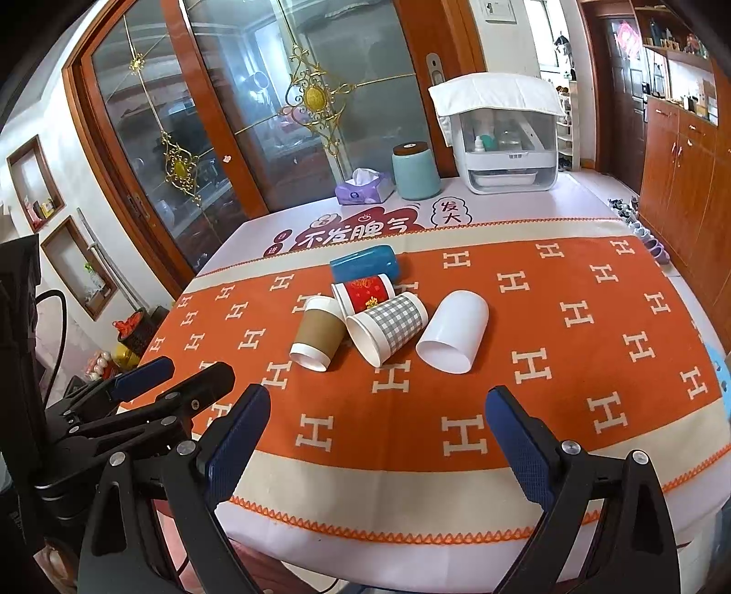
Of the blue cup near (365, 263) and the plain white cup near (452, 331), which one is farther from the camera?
The blue cup sits farther back.
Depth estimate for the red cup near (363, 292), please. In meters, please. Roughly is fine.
0.38 meters or so.
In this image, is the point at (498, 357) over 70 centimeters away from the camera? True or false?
False
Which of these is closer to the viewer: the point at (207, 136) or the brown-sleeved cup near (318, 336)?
The brown-sleeved cup near (318, 336) sits closer.
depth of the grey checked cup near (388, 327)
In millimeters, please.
That's 326 millimeters.
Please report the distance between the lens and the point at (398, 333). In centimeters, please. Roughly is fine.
The depth is 33 centimeters.
